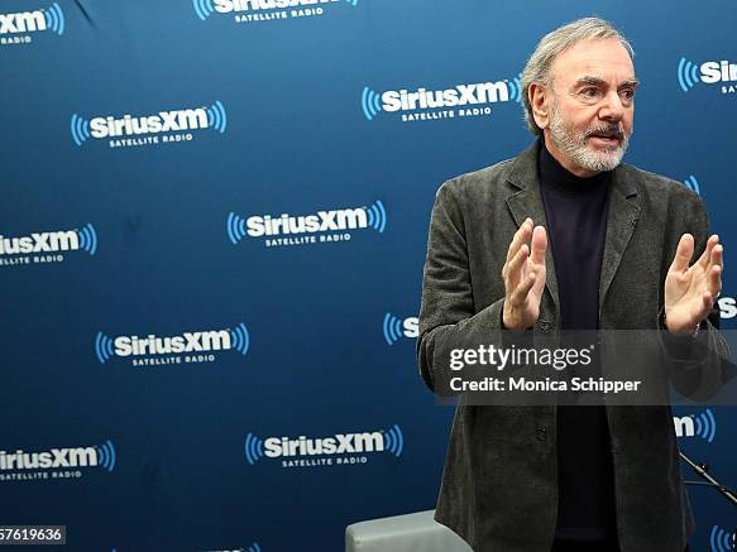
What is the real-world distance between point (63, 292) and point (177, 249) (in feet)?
1.78

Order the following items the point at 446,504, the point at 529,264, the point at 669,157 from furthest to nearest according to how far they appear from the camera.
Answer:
the point at 669,157 → the point at 446,504 → the point at 529,264

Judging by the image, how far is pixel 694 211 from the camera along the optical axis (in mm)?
1825

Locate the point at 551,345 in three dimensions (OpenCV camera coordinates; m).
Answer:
(0.33, 0.13, 1.58)

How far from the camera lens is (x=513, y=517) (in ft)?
5.58

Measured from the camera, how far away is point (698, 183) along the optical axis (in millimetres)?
3458

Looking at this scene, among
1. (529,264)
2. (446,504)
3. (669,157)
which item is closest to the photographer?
(529,264)

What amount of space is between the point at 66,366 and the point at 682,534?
9.11 ft

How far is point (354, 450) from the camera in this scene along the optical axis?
12.0 ft

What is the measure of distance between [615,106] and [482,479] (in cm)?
83

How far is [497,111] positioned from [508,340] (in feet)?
7.05

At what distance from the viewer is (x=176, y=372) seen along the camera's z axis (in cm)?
370

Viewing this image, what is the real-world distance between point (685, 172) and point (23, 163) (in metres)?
2.79

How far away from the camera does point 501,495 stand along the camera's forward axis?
1.72 metres

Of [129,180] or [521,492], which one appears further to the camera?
[129,180]

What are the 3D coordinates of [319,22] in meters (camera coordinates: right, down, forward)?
(-0.20, -1.05, 3.58)

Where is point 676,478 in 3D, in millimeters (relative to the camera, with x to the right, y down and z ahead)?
(639, 419, 1792)

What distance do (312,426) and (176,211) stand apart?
1081mm

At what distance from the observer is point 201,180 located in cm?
366

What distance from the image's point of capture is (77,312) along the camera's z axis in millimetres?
3736

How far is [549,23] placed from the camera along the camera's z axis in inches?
138

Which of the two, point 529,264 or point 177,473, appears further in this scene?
point 177,473

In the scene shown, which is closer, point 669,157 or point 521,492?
point 521,492
